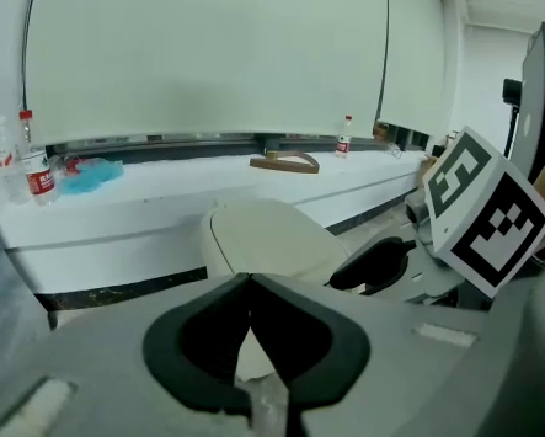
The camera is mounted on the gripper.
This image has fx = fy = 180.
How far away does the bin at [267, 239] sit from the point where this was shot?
Depth: 310 mm.
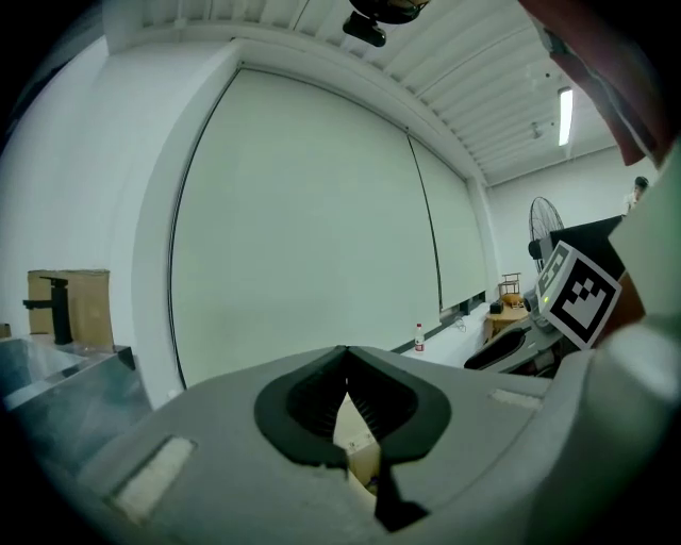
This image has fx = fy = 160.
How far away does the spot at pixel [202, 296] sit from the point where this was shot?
Depth: 498 mm.
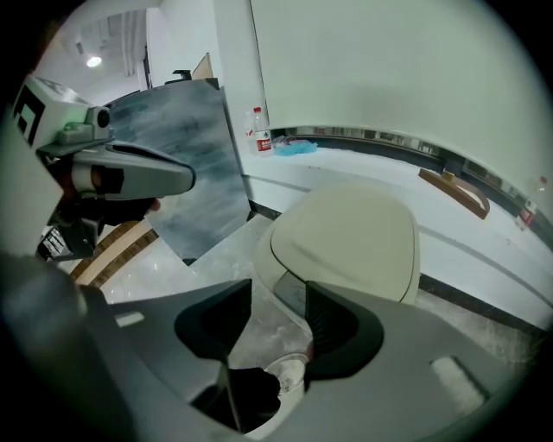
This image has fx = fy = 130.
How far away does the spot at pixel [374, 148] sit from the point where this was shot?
Depth: 471 mm.
